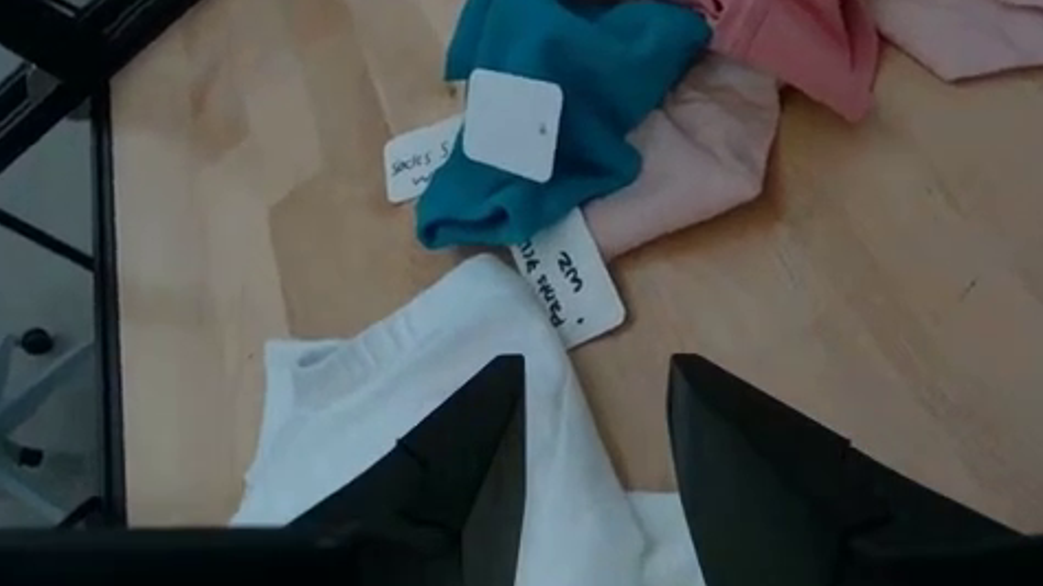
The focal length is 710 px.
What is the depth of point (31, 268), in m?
1.978
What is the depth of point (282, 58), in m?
0.445
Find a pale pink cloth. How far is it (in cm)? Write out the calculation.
Location: (705, 137)
Edge pixels: (641, 123), (731, 207)
Span in the image = √((731 − 641)² + (207 − 123)²) = 123 px
Actual span ≈ 4.8 cm
Distance from the camera = focal length × actual span / span in the image = 710 × 4.8 / 123 = 27.7 cm
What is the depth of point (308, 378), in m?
0.290
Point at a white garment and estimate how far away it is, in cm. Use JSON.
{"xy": [354, 389], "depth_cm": 28.1}
